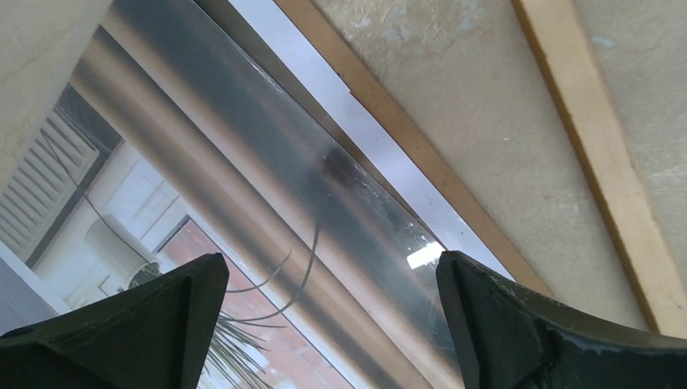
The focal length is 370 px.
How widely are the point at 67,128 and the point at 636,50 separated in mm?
310

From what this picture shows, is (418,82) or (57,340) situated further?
(418,82)

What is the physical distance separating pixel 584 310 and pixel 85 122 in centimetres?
30.9

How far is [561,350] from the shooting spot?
67 millimetres

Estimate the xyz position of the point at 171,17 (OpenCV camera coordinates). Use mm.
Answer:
(-89, -92, 193)

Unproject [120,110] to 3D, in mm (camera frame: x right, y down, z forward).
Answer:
(-132, -50, 220)

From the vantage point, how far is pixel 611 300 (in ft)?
0.599

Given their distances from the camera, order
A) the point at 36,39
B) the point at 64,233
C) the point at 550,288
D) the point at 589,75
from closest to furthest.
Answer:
1. the point at 589,75
2. the point at 550,288
3. the point at 36,39
4. the point at 64,233

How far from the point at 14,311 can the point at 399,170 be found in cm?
35.2

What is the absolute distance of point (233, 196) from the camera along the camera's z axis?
218 millimetres

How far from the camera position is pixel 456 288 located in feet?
0.439

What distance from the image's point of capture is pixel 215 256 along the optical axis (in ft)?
0.456

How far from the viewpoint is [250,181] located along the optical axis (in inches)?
8.34

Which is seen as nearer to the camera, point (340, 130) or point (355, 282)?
point (340, 130)

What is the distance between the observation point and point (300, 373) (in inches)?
9.90

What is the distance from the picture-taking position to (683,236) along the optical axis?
16.5 centimetres

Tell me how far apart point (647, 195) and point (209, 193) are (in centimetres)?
22.7

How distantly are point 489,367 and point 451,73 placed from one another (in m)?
0.125

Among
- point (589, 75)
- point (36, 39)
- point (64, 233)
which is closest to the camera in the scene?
point (589, 75)

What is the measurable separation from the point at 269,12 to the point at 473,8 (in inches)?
3.75

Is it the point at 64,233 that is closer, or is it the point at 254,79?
the point at 254,79

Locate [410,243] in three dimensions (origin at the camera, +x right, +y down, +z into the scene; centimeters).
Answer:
(3.7, 2.7, 19.9)

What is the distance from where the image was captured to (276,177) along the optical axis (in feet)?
0.679
